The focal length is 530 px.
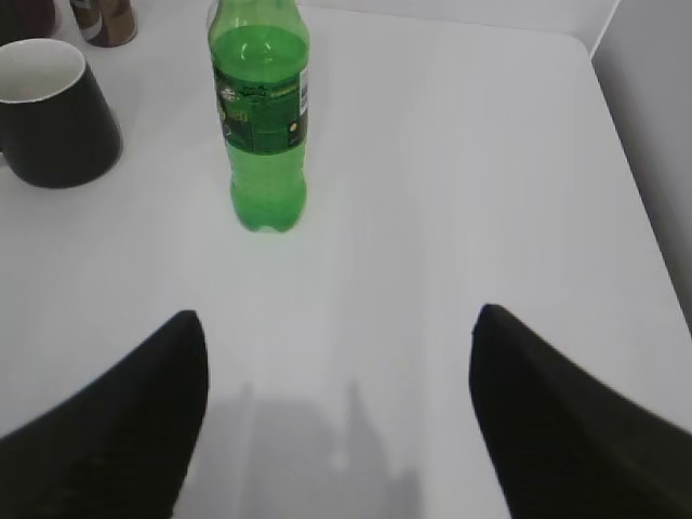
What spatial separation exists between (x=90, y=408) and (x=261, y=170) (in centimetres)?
28.5

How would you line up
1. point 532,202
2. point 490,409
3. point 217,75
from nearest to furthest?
1. point 490,409
2. point 217,75
3. point 532,202

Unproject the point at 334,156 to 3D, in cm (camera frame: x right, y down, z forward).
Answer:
(-1.2, -7.4, 47.0)

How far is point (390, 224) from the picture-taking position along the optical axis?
0.427 metres

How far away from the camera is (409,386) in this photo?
0.348 meters

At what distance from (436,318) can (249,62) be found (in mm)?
212

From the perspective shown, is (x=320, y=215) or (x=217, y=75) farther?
(x=320, y=215)

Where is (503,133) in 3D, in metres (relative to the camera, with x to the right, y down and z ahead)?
(0.146, -0.101, 0.503)

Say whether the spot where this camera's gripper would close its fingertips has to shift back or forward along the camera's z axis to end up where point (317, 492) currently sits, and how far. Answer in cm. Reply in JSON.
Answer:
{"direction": "forward", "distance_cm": 18.7}

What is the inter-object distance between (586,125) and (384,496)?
39.3 cm

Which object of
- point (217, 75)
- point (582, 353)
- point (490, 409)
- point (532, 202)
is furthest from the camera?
point (532, 202)

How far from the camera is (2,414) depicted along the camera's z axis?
32.0cm

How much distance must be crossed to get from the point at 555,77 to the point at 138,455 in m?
0.577

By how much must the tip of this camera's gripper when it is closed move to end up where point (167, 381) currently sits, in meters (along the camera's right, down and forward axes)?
(-0.031, 0.000, -0.026)

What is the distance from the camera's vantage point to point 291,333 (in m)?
0.364

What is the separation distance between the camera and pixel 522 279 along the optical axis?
0.404 metres

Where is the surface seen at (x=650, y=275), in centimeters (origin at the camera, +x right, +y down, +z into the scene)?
(23.5, 2.7, 41.6)

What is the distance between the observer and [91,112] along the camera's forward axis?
0.404 meters

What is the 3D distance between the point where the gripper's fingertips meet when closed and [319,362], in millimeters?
240

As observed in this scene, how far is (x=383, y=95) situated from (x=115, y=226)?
0.276 metres

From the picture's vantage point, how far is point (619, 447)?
68 millimetres

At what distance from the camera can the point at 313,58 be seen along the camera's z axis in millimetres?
554

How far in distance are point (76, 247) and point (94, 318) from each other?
0.212ft

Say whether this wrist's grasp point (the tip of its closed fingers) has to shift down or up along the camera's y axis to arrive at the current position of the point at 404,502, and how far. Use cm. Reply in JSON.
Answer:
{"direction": "down", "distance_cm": 12.6}

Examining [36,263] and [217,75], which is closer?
[217,75]

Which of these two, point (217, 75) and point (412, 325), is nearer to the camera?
point (217, 75)

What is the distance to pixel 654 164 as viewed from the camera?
503 mm
